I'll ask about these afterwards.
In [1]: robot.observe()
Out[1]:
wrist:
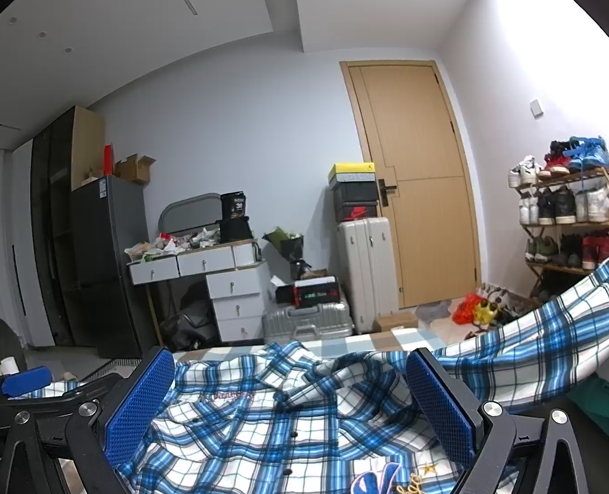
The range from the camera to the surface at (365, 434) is 0.3 m.
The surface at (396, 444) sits 0.3 m from the camera.
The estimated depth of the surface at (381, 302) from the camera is 1.6 m.
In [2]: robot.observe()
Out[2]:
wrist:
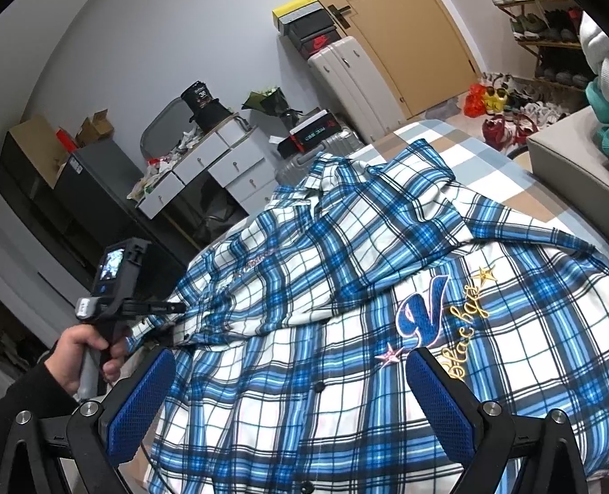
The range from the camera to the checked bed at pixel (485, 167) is 0.3 m.
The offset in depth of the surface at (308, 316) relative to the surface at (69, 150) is -1.2 m.
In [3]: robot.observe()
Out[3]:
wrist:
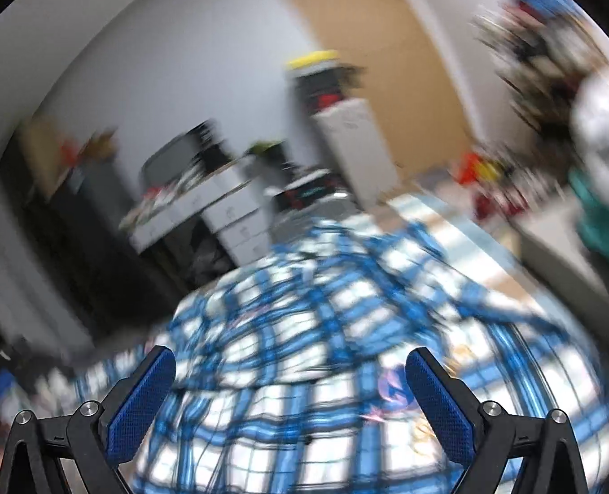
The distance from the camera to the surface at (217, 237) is 1.9 m.
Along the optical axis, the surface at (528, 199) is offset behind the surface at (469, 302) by 0.6 m.
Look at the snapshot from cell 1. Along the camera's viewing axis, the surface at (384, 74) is 1.9 m out.
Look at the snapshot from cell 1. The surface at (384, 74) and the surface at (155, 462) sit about 2.6 m from each other.
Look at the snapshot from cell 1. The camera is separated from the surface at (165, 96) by 2.0 m.
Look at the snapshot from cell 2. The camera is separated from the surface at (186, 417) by 0.3 m.
